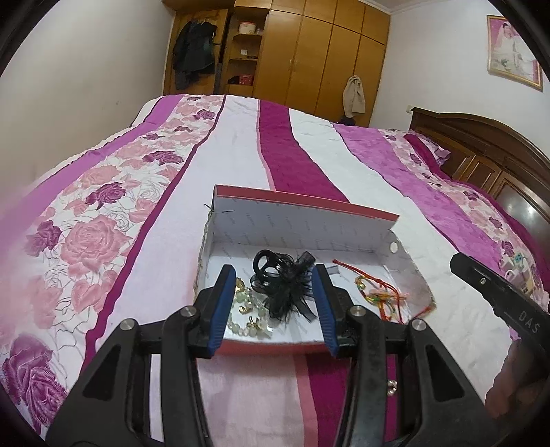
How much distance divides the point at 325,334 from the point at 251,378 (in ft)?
0.39

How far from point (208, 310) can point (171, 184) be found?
35.7 cm

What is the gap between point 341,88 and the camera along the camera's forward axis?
218.4 cm

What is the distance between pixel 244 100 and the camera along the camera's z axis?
1.07 meters

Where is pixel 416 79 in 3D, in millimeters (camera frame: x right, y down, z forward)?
(1546, -1481, 1471)

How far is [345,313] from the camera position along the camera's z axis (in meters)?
0.07

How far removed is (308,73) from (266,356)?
2713 mm

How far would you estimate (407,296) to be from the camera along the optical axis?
240 millimetres

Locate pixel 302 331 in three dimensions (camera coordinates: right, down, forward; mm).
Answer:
(33, 117, 196)

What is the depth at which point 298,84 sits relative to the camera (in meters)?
2.15

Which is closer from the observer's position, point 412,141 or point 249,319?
point 249,319

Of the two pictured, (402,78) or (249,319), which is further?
(402,78)

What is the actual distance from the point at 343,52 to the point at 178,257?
2.87 m

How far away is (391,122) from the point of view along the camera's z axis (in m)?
1.99

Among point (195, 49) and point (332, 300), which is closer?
point (332, 300)

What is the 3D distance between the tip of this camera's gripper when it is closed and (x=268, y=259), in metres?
0.10

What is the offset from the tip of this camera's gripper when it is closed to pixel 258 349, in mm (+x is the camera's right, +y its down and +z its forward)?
(-10, 70, 17)

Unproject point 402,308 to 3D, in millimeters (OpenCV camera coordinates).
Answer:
(179, 122, 231)

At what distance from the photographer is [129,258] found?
0.22 m

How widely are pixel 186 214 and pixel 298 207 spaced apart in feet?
0.58

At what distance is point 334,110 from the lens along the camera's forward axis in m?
2.36

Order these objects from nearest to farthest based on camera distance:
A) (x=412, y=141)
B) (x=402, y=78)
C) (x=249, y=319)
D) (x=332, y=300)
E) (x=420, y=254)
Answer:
(x=332, y=300) → (x=249, y=319) → (x=420, y=254) → (x=412, y=141) → (x=402, y=78)

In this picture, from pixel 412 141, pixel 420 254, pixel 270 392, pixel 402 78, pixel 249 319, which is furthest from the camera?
pixel 402 78

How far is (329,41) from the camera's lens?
1.82m

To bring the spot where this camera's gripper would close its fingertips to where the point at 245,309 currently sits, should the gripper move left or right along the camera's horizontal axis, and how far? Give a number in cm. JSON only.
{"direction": "left", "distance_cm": 2.7}

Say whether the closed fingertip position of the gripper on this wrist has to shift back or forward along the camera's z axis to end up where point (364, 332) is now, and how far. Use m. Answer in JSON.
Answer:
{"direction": "back", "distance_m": 0.068}

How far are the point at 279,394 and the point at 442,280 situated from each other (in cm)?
34.3
